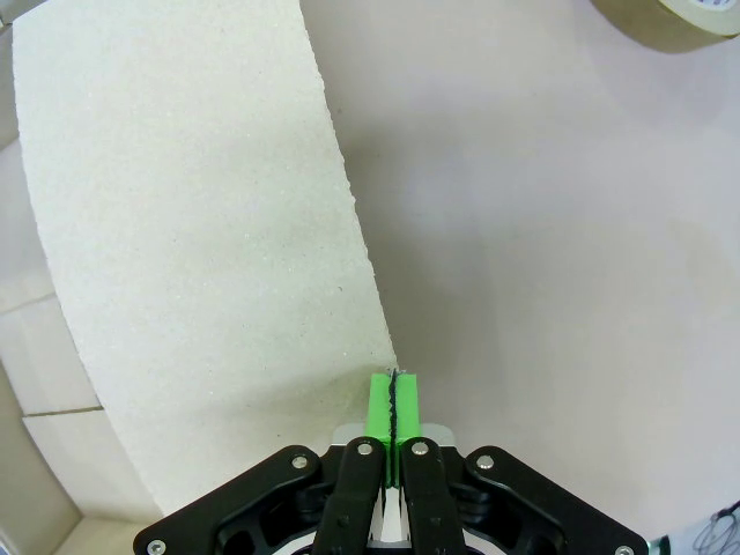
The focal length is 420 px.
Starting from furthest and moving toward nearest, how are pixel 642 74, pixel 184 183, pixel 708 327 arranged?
pixel 708 327 > pixel 642 74 > pixel 184 183

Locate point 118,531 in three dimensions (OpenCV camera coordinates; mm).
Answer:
(-235, 228, 290)

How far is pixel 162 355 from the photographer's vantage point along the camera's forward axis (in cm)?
13.1

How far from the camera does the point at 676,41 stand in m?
0.159

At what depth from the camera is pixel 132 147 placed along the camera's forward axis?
0.113m

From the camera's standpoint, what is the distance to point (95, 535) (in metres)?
0.281

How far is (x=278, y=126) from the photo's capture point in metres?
0.118

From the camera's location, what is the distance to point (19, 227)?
0.235 metres

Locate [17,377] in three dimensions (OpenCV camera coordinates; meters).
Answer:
(-0.316, 0.081, 0.270)

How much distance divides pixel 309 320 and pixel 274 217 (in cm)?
3.5

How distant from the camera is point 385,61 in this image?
198 millimetres

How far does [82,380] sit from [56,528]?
182 mm

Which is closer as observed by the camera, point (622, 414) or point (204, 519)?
point (204, 519)

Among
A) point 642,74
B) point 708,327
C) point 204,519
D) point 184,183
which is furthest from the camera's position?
point 708,327

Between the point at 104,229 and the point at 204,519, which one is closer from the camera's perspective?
the point at 204,519

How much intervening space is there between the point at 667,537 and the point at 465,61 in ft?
1.391

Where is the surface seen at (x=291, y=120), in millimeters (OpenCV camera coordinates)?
(-24, -50, 118)

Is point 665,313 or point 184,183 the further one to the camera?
point 665,313

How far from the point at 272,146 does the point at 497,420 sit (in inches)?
8.16

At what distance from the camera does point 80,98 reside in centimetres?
10.6

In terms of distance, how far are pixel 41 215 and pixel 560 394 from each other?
281 millimetres

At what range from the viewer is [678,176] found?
19.7cm

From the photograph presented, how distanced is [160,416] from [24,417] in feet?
0.964
